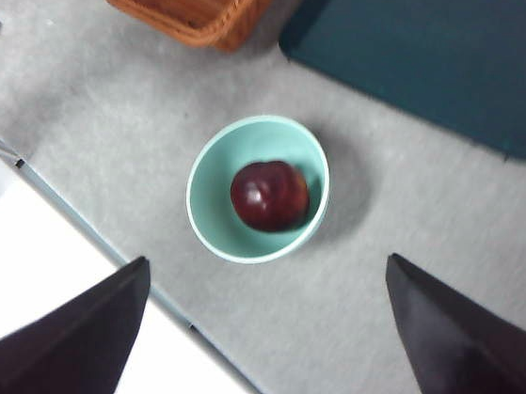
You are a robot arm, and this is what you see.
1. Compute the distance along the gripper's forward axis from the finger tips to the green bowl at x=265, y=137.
~24.9 cm
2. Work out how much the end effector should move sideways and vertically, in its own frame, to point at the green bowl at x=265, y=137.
0.2 cm to the left; 3.7 cm down
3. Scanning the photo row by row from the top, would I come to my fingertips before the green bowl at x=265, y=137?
no
